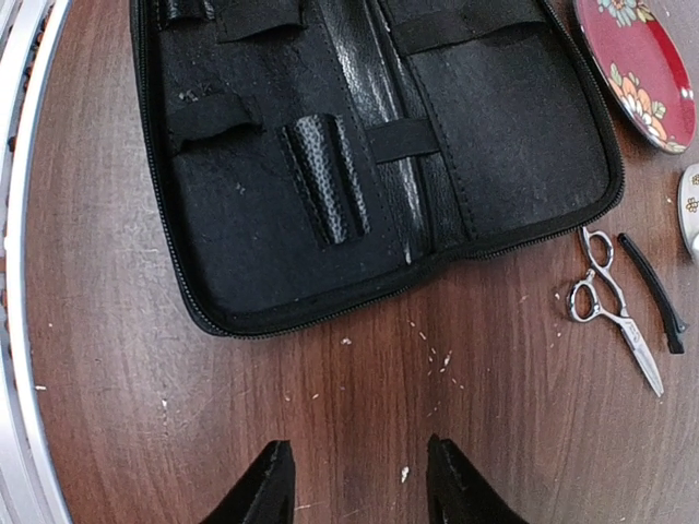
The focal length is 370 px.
Input: If the image were mistakenly rotated 180 degrees, which side of centre would the scissors land on, left or right?
Output: Left.
Input: Which way, right or left, would I slide the gripper in a photo edit to move it toward the scissors?
Output: Right.
